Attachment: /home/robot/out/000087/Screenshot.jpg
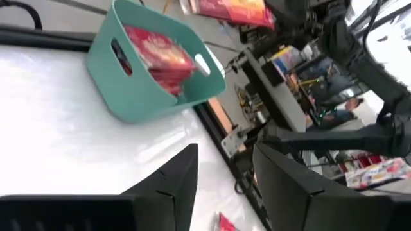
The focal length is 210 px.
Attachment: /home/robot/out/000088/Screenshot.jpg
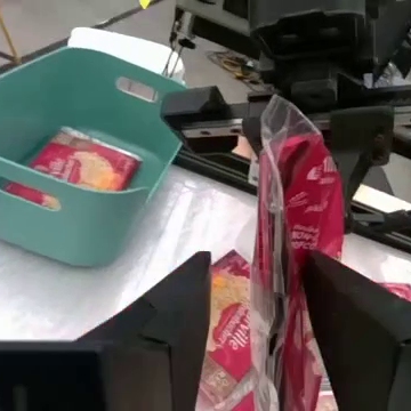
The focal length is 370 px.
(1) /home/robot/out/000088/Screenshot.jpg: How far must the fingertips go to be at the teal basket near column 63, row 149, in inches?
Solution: 16
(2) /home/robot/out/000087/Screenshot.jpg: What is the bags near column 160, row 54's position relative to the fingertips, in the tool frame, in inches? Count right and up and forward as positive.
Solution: (-4, +1, +12)
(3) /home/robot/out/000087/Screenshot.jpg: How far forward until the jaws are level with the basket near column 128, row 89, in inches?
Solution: 8
